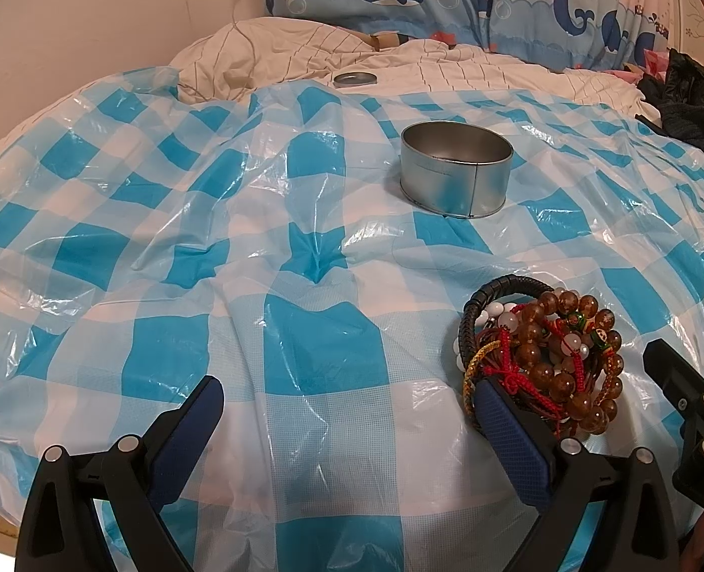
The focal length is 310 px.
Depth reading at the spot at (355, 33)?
31.1 inches

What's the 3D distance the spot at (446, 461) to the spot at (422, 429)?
0.7 inches

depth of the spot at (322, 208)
10.0 inches

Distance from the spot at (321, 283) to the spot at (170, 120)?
14.1 inches

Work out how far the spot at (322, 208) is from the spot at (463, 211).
4.6 inches

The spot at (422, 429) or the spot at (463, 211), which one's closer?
The spot at (422, 429)

